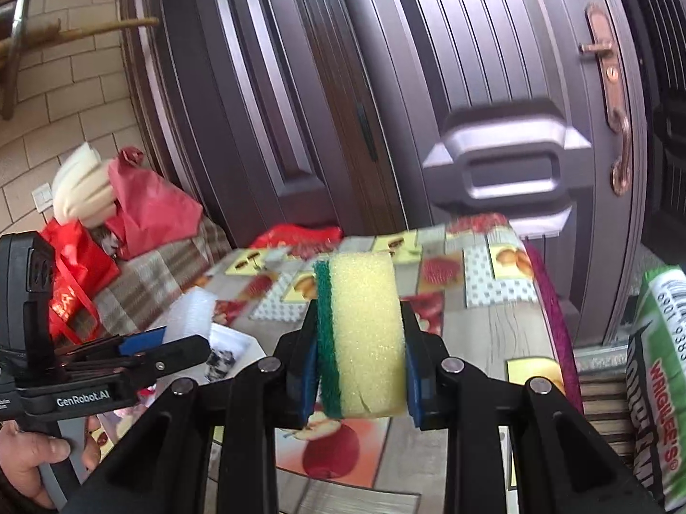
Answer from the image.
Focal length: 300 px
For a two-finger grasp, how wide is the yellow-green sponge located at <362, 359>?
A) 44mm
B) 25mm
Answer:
B
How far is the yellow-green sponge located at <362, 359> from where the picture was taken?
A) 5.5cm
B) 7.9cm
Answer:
B
